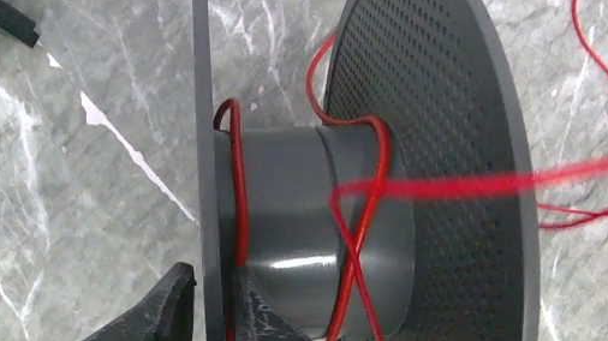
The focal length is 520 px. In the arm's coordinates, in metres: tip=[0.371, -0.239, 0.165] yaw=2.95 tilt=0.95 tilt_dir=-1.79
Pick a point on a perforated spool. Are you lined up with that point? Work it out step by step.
Perforated spool: at (421, 73)
Spot straight below the gripper: (213, 272)
Gap right in the image ≈ 0.059 m
Gap up in the image ≈ 0.057 m
Image right, in the arm's axes = (cos(yaw), sin(yaw)) = (cos(2.95), sin(2.95)) = (-0.982, 0.190)
Image up, in the arm's axes = (-sin(yaw), cos(yaw)) = (-0.190, -0.982)
Move = gap right × image right + gap up × image up = 0.059 × (-0.982, 0.190) + 0.057 × (-0.190, -0.982) = (-0.069, -0.045) m
Goal = tip + move = (0.371, -0.239) + (-0.069, -0.045) = (0.302, -0.284) m
Distance to move = √((-0.069)² + (-0.045)²) = 0.082 m
Lined up (within 0.02 m)? 0.082 ≥ 0.02, so no
